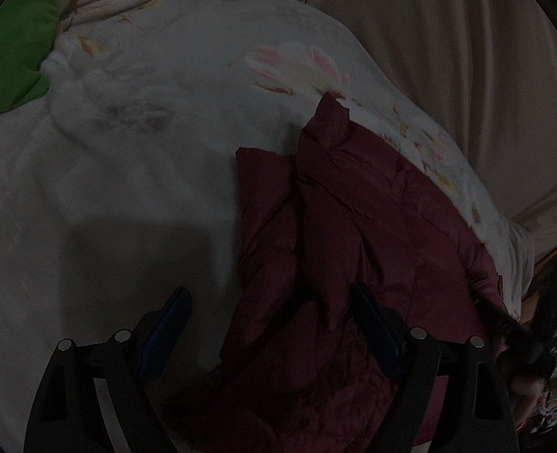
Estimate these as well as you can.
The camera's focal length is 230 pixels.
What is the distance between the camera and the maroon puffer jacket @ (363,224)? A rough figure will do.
around 13 cm
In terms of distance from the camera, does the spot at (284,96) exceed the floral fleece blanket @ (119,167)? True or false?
true
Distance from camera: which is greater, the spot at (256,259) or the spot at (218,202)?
the spot at (218,202)
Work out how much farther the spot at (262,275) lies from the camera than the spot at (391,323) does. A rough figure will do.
around 3 cm
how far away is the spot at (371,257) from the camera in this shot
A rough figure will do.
around 12 cm
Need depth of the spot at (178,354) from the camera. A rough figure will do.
around 9 cm
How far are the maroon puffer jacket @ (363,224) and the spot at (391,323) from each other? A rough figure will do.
around 6 cm
